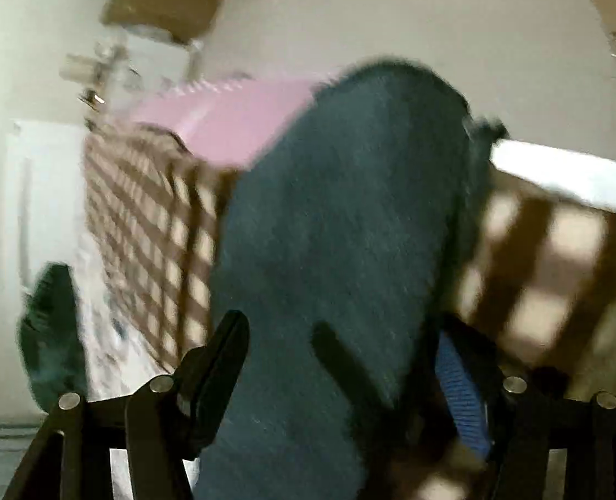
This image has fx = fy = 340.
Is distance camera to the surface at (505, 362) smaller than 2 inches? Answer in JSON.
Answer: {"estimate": false}
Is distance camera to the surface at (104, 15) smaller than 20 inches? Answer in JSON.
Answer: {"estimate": false}
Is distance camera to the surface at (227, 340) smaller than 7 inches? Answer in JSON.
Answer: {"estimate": true}
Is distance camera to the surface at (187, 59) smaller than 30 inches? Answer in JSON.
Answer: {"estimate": false}
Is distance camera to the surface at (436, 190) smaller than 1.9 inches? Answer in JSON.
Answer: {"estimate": false}
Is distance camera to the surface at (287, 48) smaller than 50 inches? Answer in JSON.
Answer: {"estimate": true}
